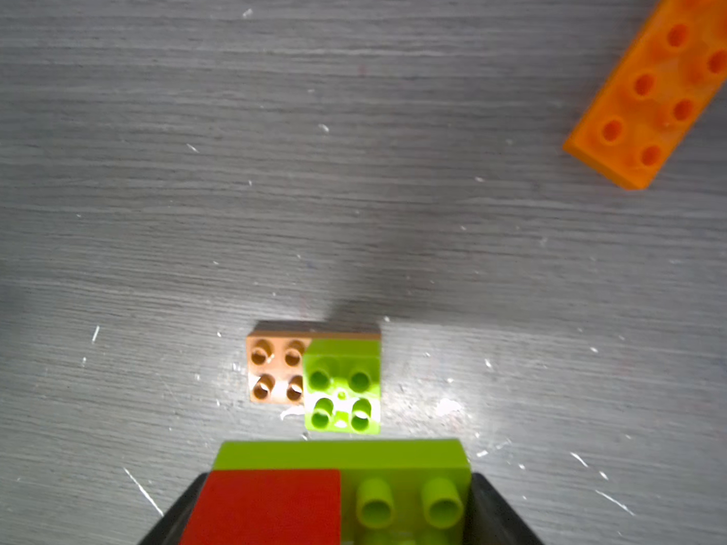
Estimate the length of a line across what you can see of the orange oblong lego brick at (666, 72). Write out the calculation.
Actual size ≈ 3.2 cm
Opposite edges: (630, 46), (708, 102)
Size in pixels = √((708 − 630)² + (102 − 46)²) = 96 px
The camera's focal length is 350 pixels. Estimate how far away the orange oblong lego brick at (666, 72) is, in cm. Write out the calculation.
Depth = focal length × actual size ÷ size in pixels = 350 × 3.2 ÷ 96 = 11.7 cm
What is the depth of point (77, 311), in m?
0.182
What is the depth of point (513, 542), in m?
0.068
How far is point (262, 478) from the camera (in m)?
0.079
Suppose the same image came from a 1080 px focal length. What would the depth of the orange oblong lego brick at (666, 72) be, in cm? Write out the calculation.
Depth = focal length × actual size ÷ size in pixels = 1080 × 3.2 ÷ 96 = 36.0 cm
